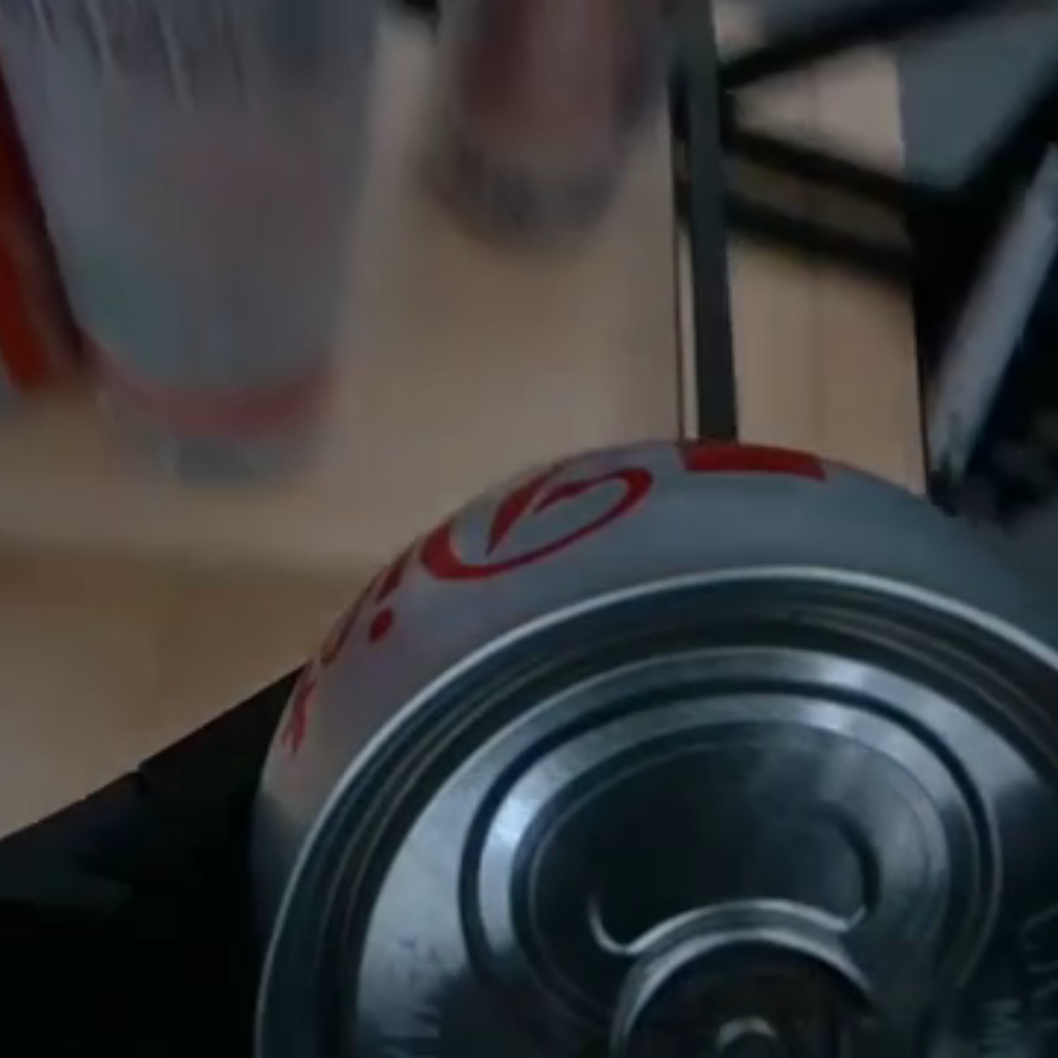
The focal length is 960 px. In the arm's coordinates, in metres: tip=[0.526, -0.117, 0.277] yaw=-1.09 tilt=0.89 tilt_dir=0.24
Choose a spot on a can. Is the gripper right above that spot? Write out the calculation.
Can: pixel (747, 768)
Where the gripper would land: (649, 704)
Error right in the image ≈ -0.008 m, after correcting for the viewing angle (in raw pixels, the point is right of the landing spot)
Error up in the image ≈ -0.018 m
Image right, in the arm's axes = (cos(yaw), sin(yaw)) = (cos(-1.09), sin(-1.09)) = (0.462, -0.887)
Image up, in the arm's axes = (-sin(yaw), cos(yaw)) = (0.887, 0.462)
Move = error right · image right + error up · image up = -0.008 · (0.462, -0.887) + (-0.018) · (0.887, 0.462) = (-0.020, -0.001) m
New position = tip + move = (0.526, -0.117) + (-0.020, -0.001) = (0.506, -0.118) m
Distance to move = √((-0.020)² + (-0.001)²) = 0.02002 m
Lined up (within 0.02 m)? 0.02002 ≥ 0.02, so no
